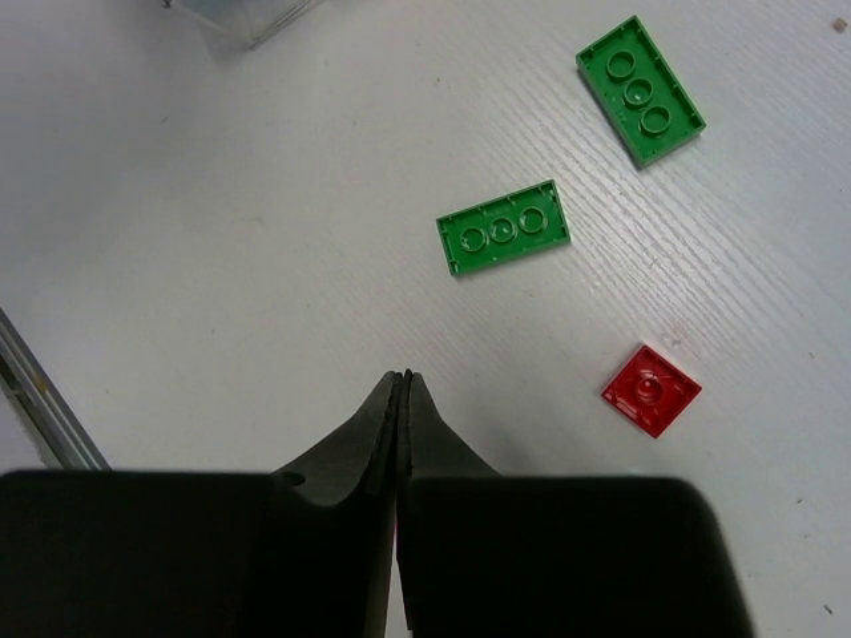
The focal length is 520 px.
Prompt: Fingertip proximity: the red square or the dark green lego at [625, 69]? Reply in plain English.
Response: The nearer one: the red square.

